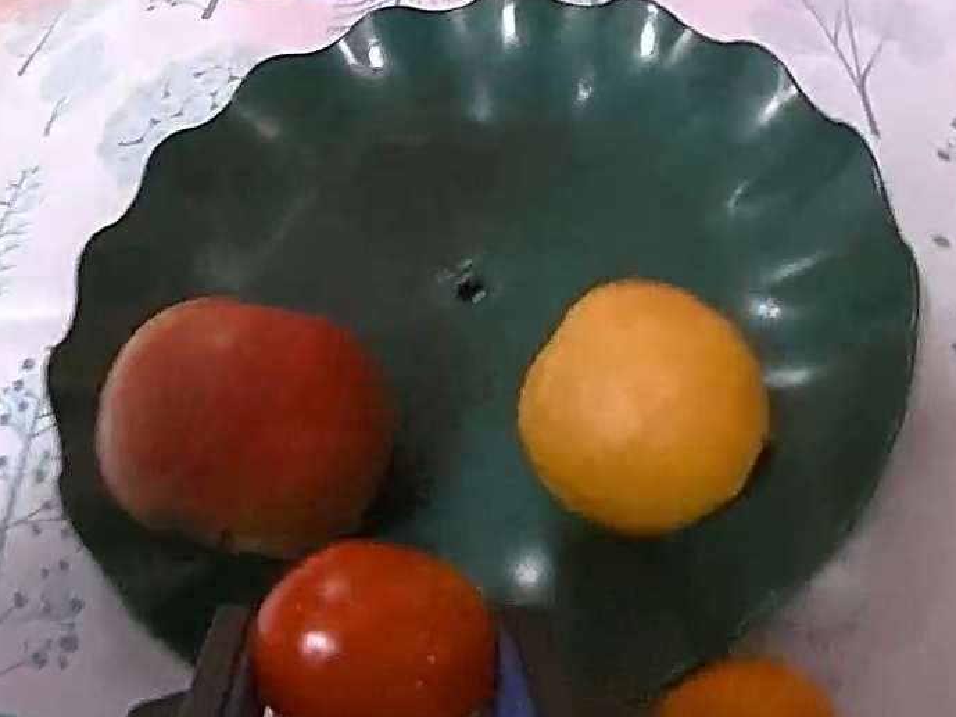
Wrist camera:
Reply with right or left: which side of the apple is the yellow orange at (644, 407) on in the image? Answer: Right
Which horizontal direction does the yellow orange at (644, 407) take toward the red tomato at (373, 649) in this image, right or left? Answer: Left
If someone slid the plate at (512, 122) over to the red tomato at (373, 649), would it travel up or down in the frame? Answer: Down
